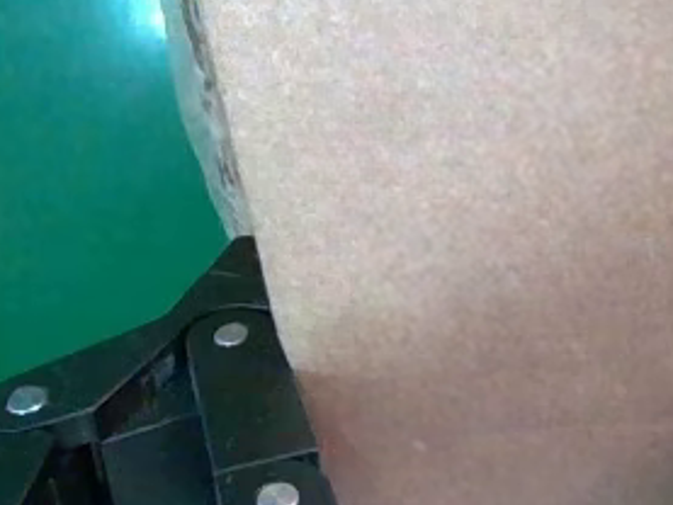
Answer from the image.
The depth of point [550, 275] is 11.1 centimetres.
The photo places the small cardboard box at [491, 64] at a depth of 10.2 centimetres.
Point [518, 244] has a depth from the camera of 11.0 centimetres.
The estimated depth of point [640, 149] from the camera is 10.3 centimetres.
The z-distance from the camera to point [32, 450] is 11.0 centimetres.
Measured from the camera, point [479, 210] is 10.9 centimetres away.
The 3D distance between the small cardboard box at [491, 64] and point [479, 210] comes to 1.6 centimetres.
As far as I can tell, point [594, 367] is 11.5 centimetres from the camera.
